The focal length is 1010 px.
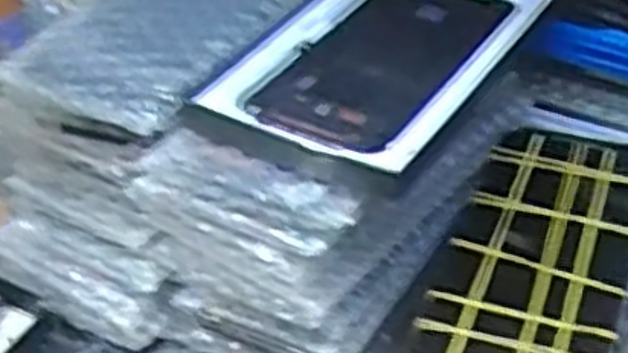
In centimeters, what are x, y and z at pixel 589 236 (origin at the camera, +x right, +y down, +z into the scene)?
(11.8, 2.6, 42.3)

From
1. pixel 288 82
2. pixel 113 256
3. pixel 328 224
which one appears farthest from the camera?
pixel 113 256

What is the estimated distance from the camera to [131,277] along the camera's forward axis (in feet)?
1.525

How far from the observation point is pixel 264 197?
383 millimetres

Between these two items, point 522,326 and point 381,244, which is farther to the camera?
point 381,244

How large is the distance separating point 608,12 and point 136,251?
0.247 metres

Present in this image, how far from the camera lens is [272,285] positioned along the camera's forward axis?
0.418 meters

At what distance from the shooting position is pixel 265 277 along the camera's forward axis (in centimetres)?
41.6

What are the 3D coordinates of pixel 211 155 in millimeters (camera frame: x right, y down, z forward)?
(-40, -8, 400)

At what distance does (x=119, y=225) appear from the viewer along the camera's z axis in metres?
0.466

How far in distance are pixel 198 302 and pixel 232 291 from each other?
0.091 feet

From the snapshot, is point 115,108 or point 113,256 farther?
point 113,256

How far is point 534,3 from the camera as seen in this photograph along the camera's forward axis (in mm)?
450

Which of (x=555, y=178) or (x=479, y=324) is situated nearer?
(x=479, y=324)

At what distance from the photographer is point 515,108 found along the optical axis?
0.479m

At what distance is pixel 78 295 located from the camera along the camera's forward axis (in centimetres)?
48.0

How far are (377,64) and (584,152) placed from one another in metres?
0.107

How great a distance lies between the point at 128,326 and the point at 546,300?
0.639 ft

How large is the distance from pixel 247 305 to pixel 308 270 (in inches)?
1.58

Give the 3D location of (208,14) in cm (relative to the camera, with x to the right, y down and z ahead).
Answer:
(-4.5, -7.0, 44.5)

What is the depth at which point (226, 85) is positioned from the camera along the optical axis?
1.338 ft

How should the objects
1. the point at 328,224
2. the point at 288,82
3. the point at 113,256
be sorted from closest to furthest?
the point at 328,224 < the point at 288,82 < the point at 113,256

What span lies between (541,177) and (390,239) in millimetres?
76
